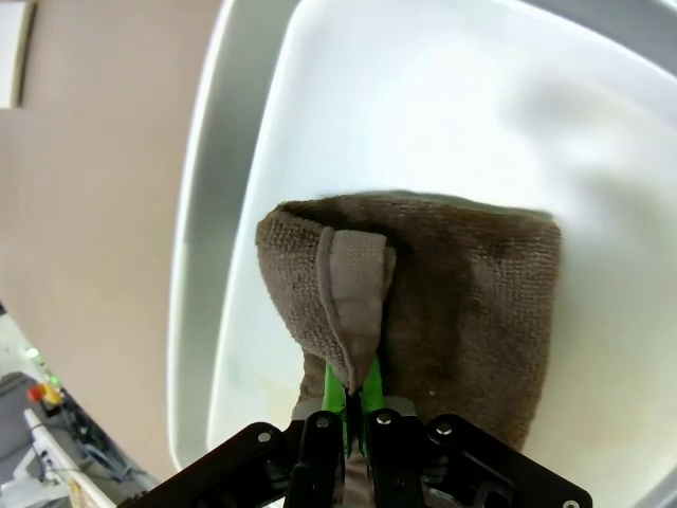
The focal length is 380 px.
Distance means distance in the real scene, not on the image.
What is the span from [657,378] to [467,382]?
0.279 feet

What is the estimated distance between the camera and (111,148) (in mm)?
206

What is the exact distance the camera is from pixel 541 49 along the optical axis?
0.336 feet

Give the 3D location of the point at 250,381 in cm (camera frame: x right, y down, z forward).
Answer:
(-4.9, 6.6, 20.4)

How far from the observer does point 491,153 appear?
0.400ft

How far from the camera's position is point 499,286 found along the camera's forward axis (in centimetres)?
11.9

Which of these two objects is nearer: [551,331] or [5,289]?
[551,331]

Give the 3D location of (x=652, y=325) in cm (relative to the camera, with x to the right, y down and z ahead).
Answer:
(11.9, 2.4, 11.1)

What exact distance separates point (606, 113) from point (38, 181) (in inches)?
15.61

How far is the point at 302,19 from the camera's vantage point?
132 mm

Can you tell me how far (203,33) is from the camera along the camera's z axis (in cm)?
15.5

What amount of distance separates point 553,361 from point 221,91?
166mm

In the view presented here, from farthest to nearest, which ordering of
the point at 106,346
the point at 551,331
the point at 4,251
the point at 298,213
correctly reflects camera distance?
the point at 4,251 > the point at 106,346 > the point at 298,213 > the point at 551,331

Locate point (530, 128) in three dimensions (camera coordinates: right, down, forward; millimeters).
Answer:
(64, -45, 113)

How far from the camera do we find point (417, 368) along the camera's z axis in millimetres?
136

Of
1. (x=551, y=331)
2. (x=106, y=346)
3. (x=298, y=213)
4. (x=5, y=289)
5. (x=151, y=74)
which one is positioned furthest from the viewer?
(x=5, y=289)

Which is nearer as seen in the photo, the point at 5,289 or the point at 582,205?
the point at 582,205

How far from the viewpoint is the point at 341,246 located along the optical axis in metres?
0.12

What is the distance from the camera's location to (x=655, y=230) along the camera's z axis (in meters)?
0.10

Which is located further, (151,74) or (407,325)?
(151,74)

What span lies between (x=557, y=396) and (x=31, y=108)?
0.43m

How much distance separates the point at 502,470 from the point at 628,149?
4.23 inches

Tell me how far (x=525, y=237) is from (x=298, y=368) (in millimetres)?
123
